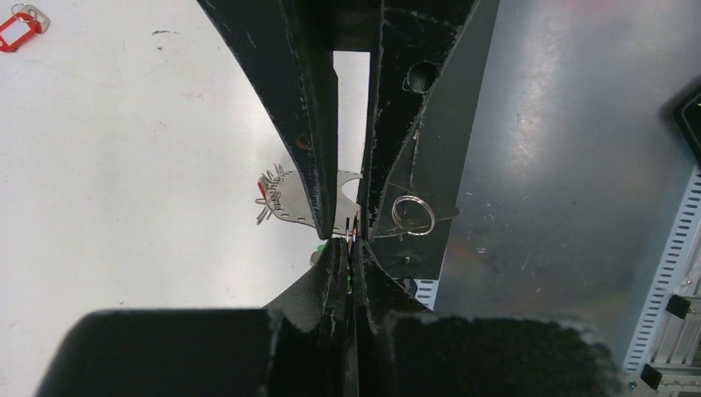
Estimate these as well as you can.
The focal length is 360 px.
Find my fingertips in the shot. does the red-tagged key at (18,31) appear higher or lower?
In the shot, the red-tagged key at (18,31) appears higher than the fingertips.

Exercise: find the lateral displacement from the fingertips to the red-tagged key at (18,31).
To line the gripper up with the red-tagged key at (18,31), it needs to move 33.4 cm to the left.

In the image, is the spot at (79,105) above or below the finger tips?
The spot at (79,105) appears above the finger tips in the image.

